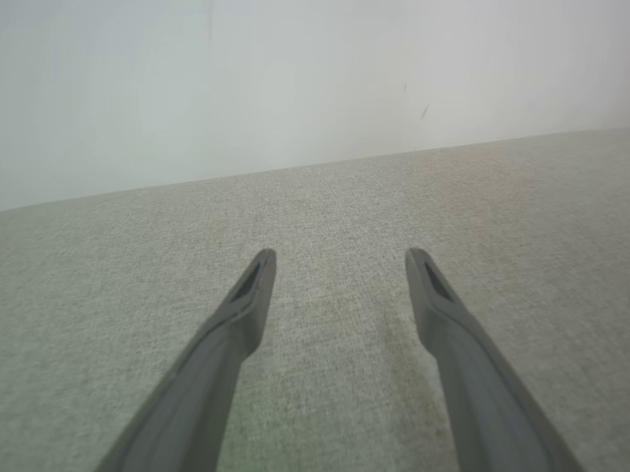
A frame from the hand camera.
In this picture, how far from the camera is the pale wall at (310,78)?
Maybe 412 millimetres.
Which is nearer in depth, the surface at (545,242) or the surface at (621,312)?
The surface at (621,312), it seems.
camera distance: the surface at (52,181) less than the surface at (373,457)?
No.
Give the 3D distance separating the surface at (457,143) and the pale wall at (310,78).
Approximately 248 millimetres.
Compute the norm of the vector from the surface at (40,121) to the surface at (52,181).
About 75 millimetres.
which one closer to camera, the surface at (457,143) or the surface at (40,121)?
Looks like the surface at (40,121).
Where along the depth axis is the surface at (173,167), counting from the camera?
Approximately 437 millimetres.
